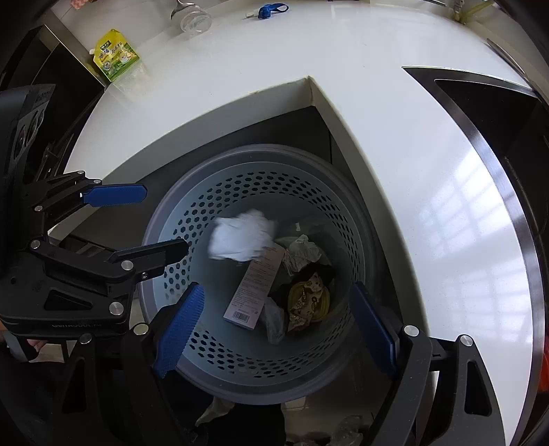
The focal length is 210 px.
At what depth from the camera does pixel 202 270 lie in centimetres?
32.1

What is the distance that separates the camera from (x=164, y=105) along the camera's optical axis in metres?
0.200

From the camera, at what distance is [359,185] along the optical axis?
0.142m

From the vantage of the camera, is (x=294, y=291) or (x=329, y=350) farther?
(x=294, y=291)

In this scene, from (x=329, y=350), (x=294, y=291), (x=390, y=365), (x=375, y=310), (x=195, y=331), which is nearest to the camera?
(x=390, y=365)

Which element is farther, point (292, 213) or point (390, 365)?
point (292, 213)

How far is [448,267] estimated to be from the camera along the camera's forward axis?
81 millimetres

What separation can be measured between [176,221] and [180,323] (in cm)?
20.2

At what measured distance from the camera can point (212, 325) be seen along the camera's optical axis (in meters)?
0.278

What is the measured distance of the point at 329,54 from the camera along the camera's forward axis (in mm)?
163

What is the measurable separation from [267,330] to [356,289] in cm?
25.0

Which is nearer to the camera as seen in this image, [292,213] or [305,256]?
[292,213]

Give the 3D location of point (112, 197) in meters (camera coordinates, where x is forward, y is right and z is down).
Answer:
(0.140, -0.135, -0.023)

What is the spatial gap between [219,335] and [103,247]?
0.345 m

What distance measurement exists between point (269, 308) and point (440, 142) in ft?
1.033

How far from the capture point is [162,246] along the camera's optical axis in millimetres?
116

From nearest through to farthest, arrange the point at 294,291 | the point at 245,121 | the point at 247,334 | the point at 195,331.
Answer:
the point at 245,121
the point at 195,331
the point at 247,334
the point at 294,291

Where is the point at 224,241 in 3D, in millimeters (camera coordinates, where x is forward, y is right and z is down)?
(342, -82, 30)

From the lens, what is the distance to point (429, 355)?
0.051 meters

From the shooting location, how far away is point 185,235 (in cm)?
28.2

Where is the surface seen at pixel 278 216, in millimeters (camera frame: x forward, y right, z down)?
(360, 7, -11)

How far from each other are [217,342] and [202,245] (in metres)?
0.146

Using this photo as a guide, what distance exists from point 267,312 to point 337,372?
198 mm
